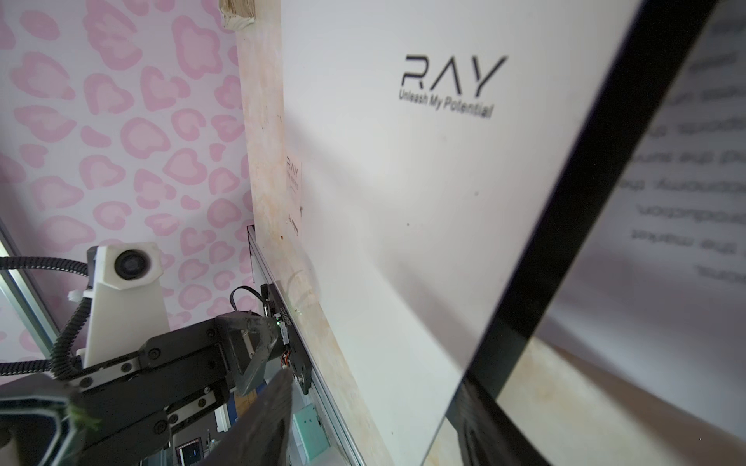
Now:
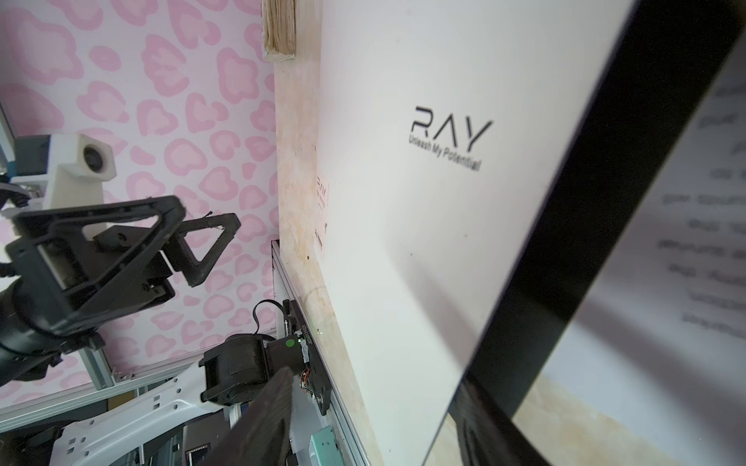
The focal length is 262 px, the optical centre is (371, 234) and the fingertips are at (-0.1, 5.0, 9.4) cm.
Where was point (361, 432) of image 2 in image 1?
[341, 405]
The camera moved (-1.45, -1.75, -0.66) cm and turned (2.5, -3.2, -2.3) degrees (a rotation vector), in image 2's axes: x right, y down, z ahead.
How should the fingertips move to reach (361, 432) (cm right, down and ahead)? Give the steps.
Match in image 1: (341, 405)
Lens distortion: small
With the camera's turn undone = (341, 405) rotated by (-2.5, 3.2, 2.3) degrees = (348, 420)
Parallax in x = 348 - 361 = -13 px
Pixels from centre = 348 - 371 = -23 px
Depth = (focal length × move right - pixels from centre × move ahead) / parallax = (262 × (-1.45) - (-23) × (-0.66)) / (-13) = (-379.9 - 15.18) / (-13) = -395.08 / (-13) = 30.4 cm
Right of the camera ≈ -1.1 cm
Down from the camera ≈ 21.6 cm
From the fingertips = (right, down, depth) - fingertips = (-1.1, 21.6, 30.4) - (-0.1, 5.0, 9.4) = (-1.0, 16.6, 21.0) cm
Between the fingers? no
